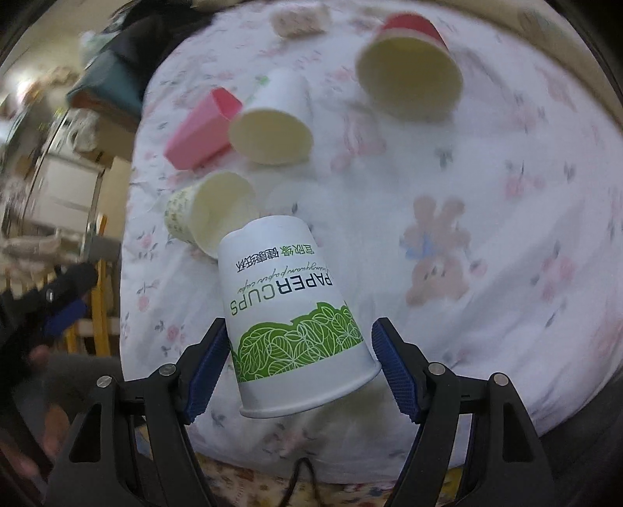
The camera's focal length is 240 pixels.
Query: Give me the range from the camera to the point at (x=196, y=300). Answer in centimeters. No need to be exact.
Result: Roughly 21 cm.
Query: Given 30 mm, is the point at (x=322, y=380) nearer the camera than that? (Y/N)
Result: N.
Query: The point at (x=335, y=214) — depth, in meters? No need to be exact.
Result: I'd estimate 0.18 m.
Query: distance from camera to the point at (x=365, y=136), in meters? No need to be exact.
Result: Somewhere near 0.18 m.
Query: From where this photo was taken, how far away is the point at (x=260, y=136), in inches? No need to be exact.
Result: 7 in.
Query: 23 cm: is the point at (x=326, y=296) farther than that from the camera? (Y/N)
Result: N.
